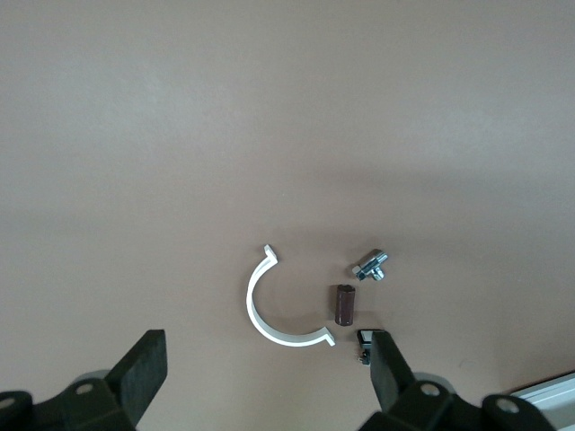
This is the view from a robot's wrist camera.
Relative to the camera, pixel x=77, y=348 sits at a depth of 57.4 cm.
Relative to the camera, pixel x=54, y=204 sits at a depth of 51.9 cm.
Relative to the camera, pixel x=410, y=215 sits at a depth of 55.2 cm.
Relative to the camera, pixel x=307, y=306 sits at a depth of 57.7 cm.
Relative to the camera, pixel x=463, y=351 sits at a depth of 61.2 cm.
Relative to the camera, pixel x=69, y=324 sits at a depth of 56.3 cm.
